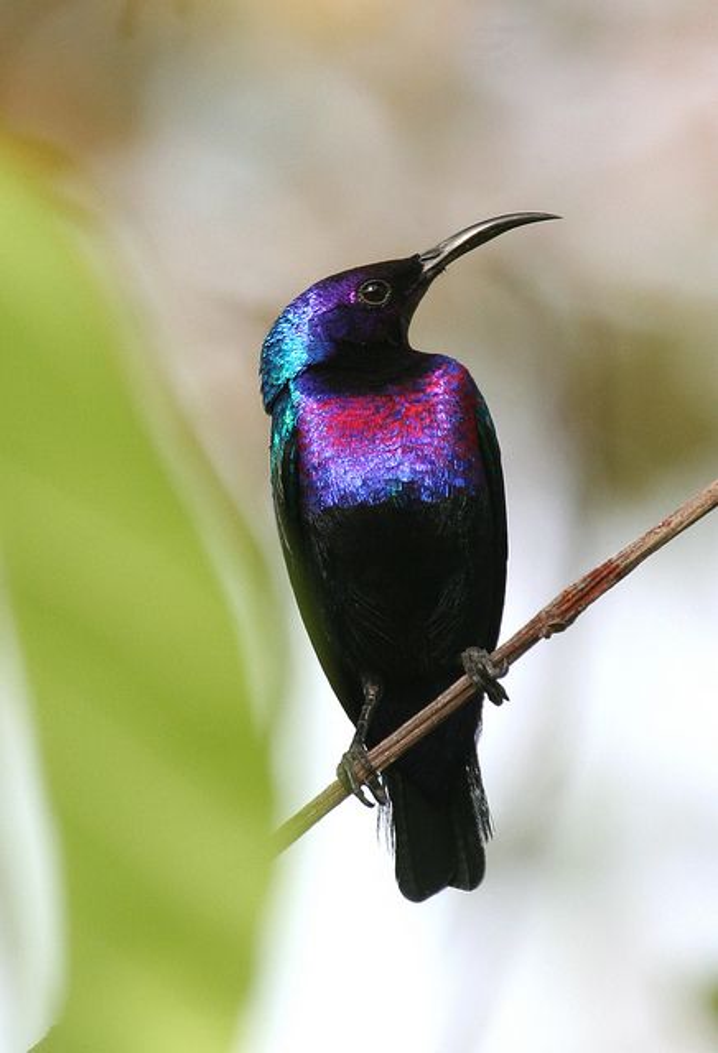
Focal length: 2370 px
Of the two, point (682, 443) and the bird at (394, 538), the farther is point (682, 443).
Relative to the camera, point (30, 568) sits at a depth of 173 millimeters.
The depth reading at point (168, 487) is 174 millimeters.
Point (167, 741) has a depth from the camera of 173 millimeters.
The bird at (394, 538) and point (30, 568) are 218 millimeters apart.
